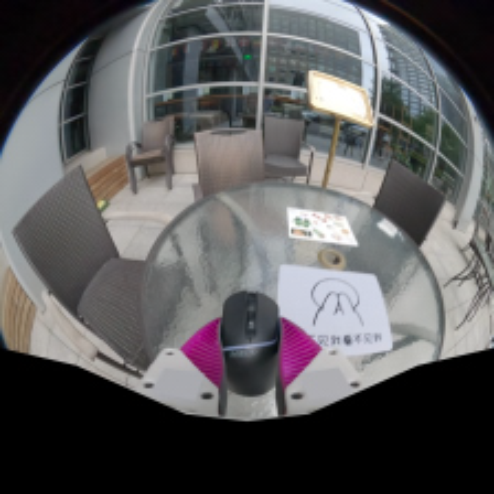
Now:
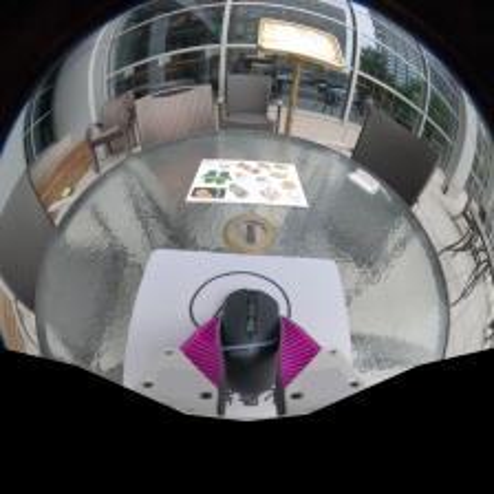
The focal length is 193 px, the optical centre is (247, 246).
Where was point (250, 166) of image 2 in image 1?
[319, 216]
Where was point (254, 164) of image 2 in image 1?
[321, 215]
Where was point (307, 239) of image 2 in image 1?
[360, 263]
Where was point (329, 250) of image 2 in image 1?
[371, 270]
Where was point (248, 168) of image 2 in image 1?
[318, 218]
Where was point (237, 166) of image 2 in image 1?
[311, 215]
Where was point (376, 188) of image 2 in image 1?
[394, 233]
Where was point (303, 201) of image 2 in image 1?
[354, 242]
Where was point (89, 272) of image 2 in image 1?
[226, 275]
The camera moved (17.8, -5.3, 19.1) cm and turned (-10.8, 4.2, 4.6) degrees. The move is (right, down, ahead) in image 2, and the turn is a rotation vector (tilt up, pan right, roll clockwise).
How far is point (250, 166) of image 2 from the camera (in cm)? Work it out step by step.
Same point in image 1: (319, 216)
Lens distortion: too large to triangulate
Depth ≈ 40.5 cm
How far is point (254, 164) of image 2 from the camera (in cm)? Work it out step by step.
Same point in image 1: (321, 215)
Lens distortion: too large to triangulate
Depth ≈ 41.2 cm
